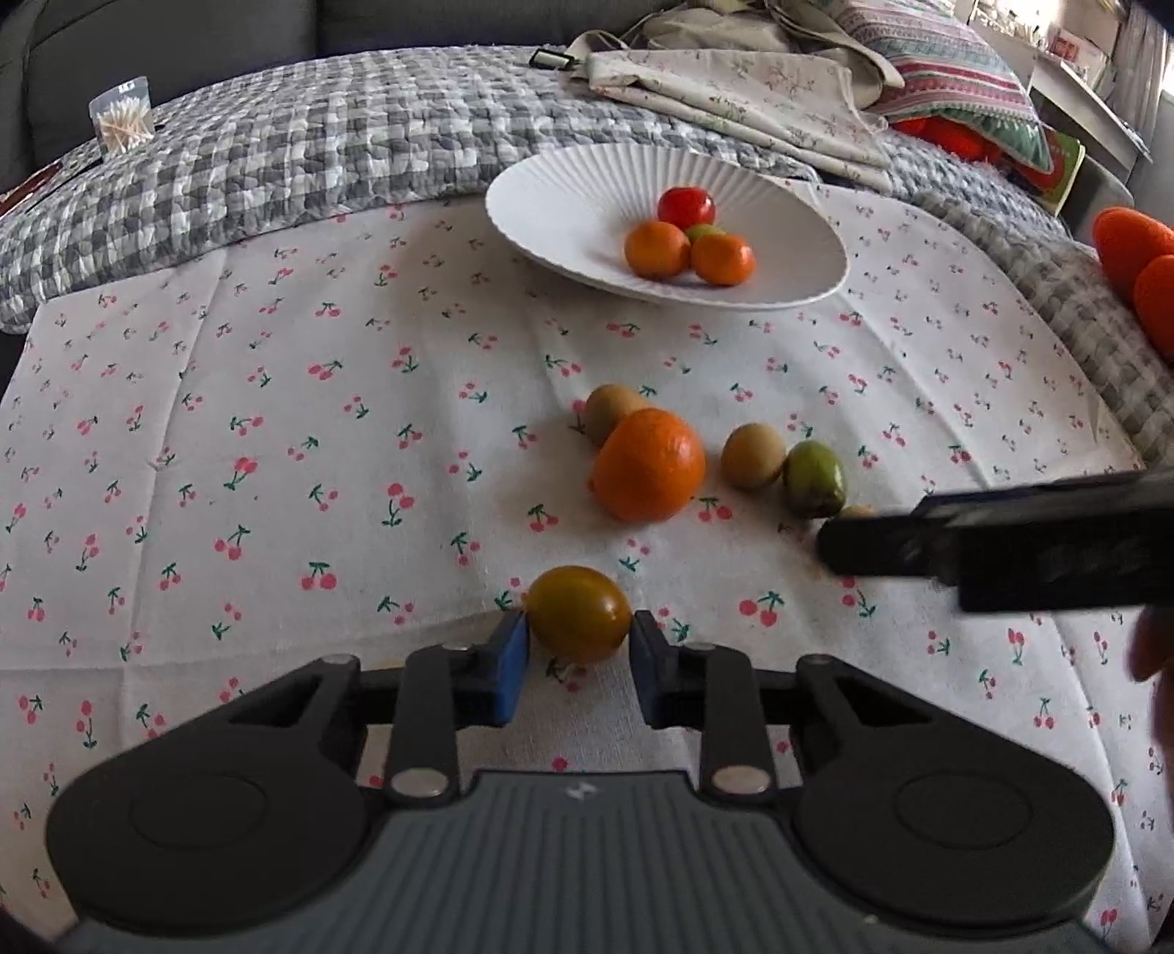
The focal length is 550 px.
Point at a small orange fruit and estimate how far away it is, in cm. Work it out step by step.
Position in the image: (650, 468)
Opposite edges: (614, 517), (683, 420)
Span in the image = √((683 − 614)² + (517 − 420)²) = 119 px
Physical span ≈ 4.2 cm
Distance = focal length × physical span / span in the image = 550 × 4.2 / 119 = 19.4 cm
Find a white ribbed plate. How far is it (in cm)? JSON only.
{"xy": [564, 207], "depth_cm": 31.5}
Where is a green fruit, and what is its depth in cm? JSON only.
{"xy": [813, 475], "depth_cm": 20.1}
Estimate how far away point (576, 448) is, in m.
0.224
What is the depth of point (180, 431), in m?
0.214
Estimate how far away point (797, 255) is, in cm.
29.3
